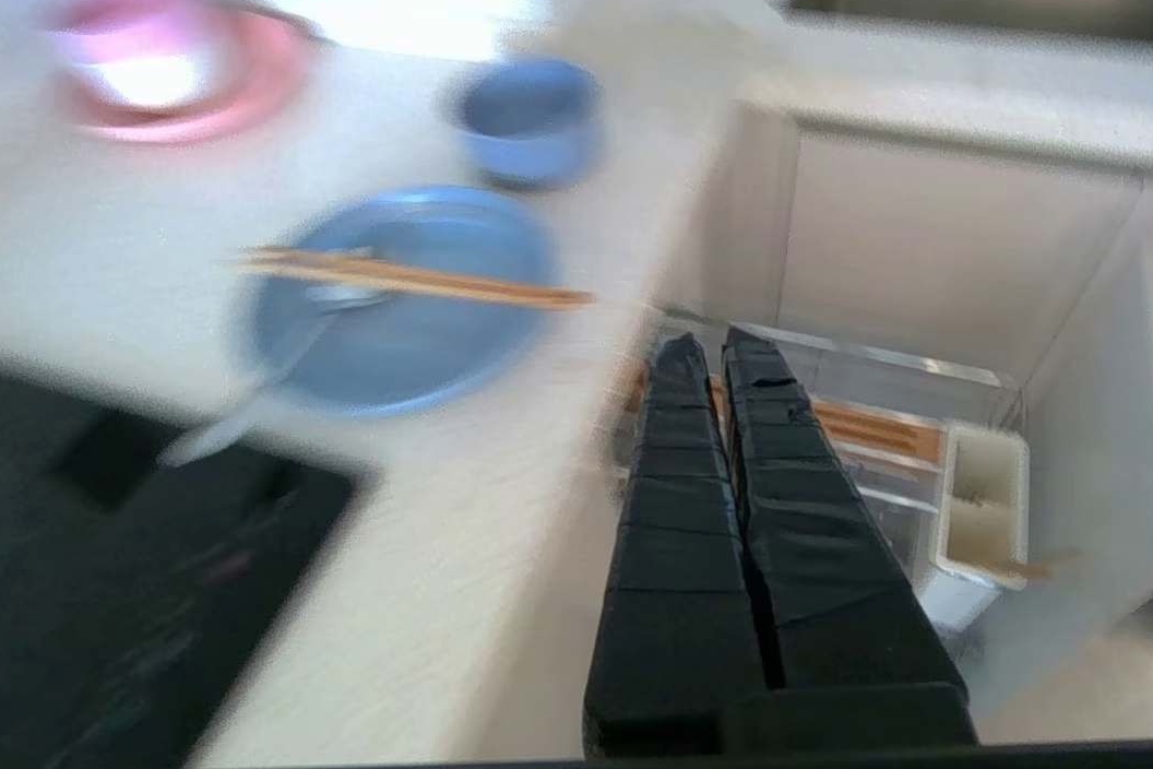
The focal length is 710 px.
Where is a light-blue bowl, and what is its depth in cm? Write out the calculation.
Pixel: (504, 105)
Opposite edges: (458, 122), (596, 122)
Size in the image = 596 - 458 = 138 px
True size ≈ 10.6 cm
Distance from the camera = focal length * true size / size in the image = 710 * 10.6 / 138 = 54.5 cm
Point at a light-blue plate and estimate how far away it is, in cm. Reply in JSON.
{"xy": [407, 351], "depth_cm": 44.7}
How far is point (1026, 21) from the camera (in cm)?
100.3
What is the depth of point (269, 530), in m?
0.386
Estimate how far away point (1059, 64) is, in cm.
63.8
